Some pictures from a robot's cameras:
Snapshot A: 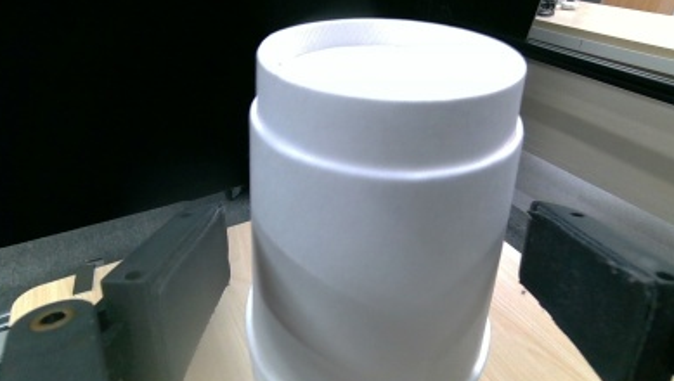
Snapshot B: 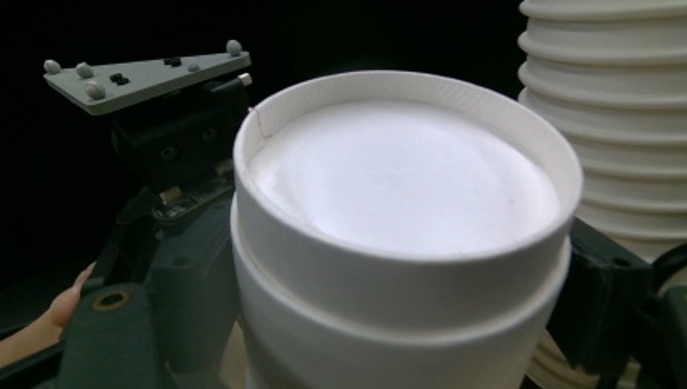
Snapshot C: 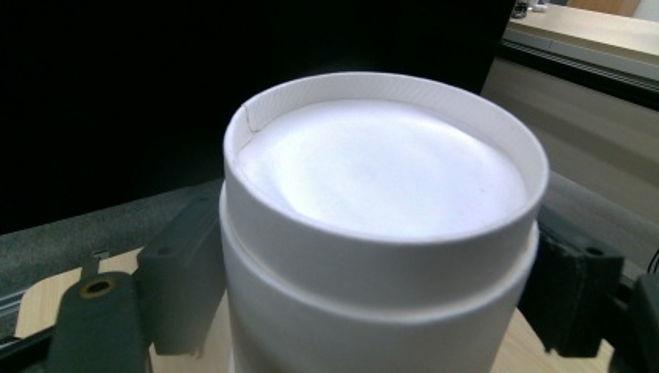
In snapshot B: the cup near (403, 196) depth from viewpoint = 7.1 cm.
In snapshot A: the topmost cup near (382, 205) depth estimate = 8.3 cm.
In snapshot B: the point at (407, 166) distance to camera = 7.7 cm.
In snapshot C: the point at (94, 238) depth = 149.1 cm.
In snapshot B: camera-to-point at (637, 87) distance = 10.9 cm.
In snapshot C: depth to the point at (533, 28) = 127.9 cm.
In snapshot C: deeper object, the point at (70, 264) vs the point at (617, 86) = The point at (70, 264).
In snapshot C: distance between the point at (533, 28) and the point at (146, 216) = 184.3 cm.
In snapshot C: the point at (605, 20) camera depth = 139.4 cm.
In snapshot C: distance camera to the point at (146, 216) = 160.7 cm.
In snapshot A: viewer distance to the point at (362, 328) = 9.7 cm.
